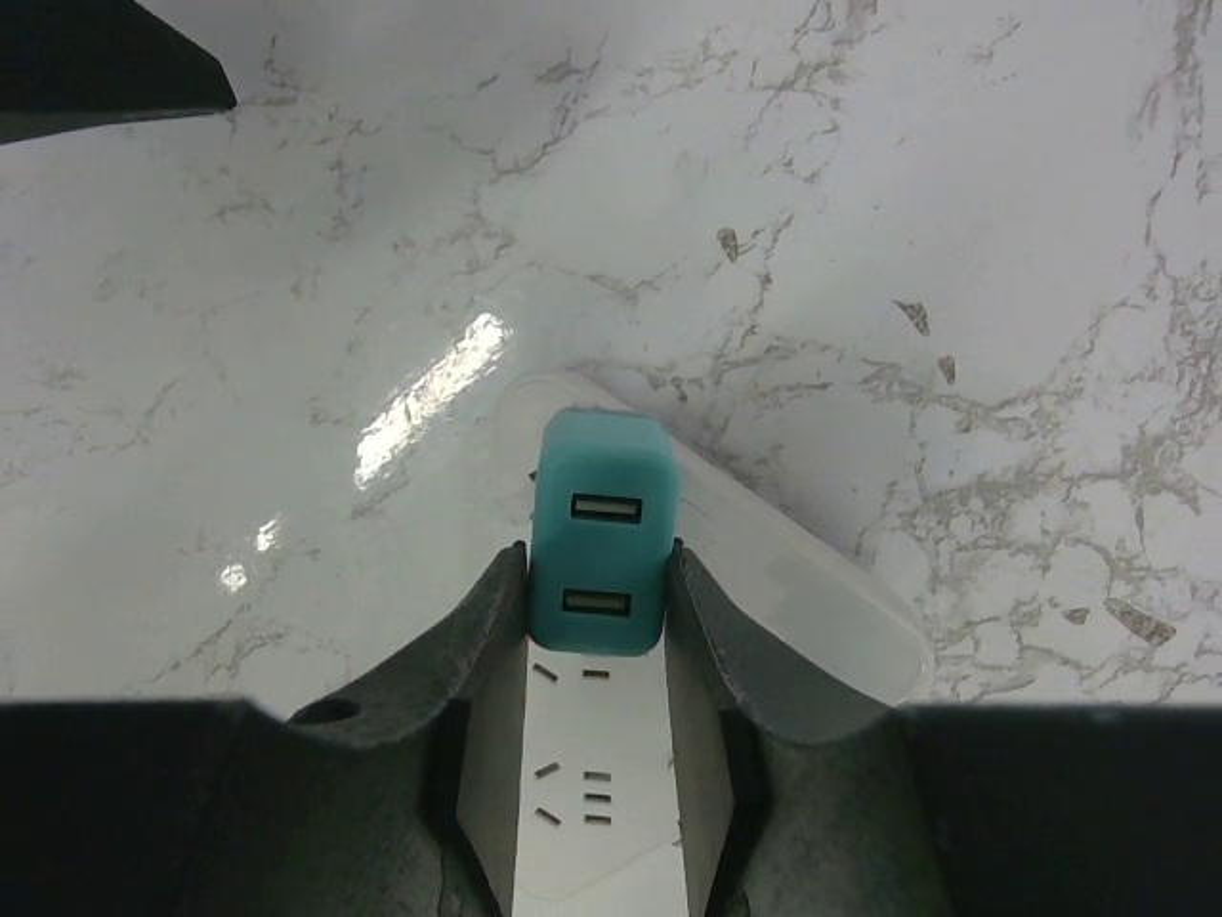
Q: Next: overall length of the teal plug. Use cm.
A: I'd put the teal plug at 4.7 centimeters.
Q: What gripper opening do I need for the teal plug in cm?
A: It measures about 2.5 centimeters.
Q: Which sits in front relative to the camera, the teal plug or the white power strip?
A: Going with the teal plug.
